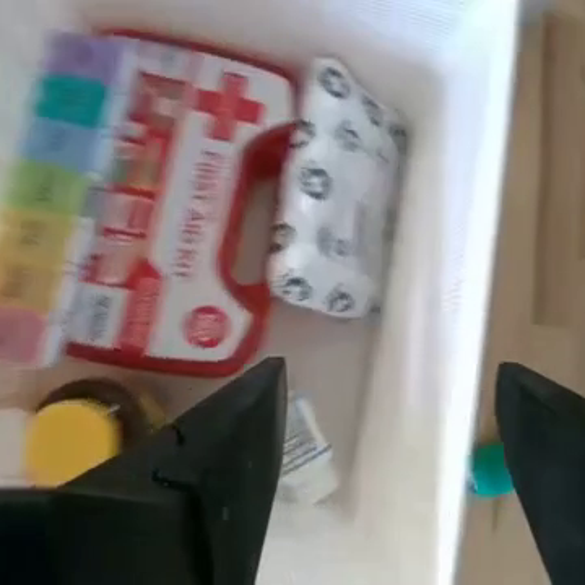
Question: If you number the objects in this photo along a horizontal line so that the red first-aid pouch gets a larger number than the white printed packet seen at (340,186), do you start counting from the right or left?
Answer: right

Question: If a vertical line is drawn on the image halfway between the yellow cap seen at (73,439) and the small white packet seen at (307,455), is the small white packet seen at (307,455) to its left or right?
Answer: right

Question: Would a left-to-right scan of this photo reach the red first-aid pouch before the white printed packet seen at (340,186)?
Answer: yes

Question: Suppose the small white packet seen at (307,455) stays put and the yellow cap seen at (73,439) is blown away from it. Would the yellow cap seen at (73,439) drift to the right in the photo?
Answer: no

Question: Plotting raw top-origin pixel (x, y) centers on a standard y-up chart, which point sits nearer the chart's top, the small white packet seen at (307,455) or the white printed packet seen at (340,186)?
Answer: the small white packet

